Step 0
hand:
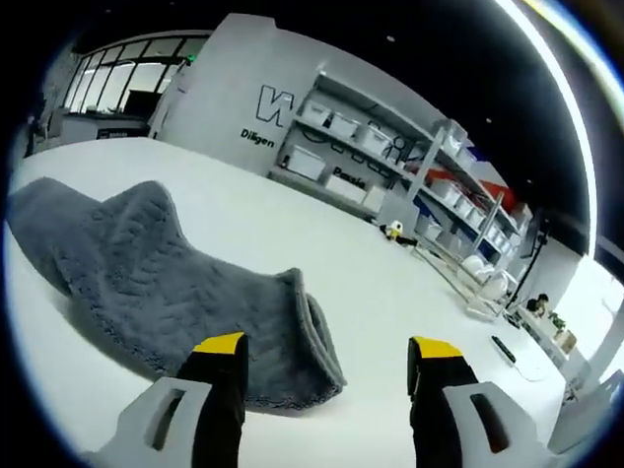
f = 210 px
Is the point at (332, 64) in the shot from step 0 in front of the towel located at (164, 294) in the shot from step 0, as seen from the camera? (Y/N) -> N.
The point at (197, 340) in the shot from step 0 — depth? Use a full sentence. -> Seen from the camera, the point at (197, 340) in the shot from step 0 lies at a depth of 13.8cm.
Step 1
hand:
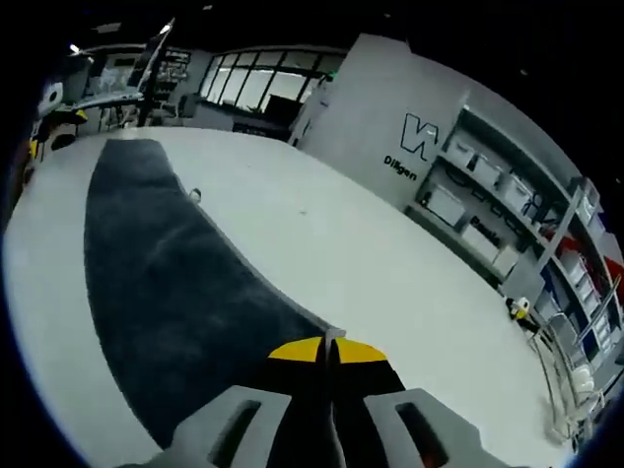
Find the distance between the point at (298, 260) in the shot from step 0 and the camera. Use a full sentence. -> The range from the camera to the point at (298, 260) in the shot from step 0 is 36.4cm.
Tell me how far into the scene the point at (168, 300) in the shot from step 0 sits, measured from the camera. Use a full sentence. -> Measured from the camera, the point at (168, 300) in the shot from step 0 is 15.7cm away.
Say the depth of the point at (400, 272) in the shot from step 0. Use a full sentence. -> The depth of the point at (400, 272) in the shot from step 0 is 54.9cm.
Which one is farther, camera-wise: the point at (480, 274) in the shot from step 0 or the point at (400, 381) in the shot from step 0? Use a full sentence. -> Between the point at (400, 381) in the shot from step 0 and the point at (480, 274) in the shot from step 0, the one that lies farther from the camera is the point at (480, 274) in the shot from step 0.
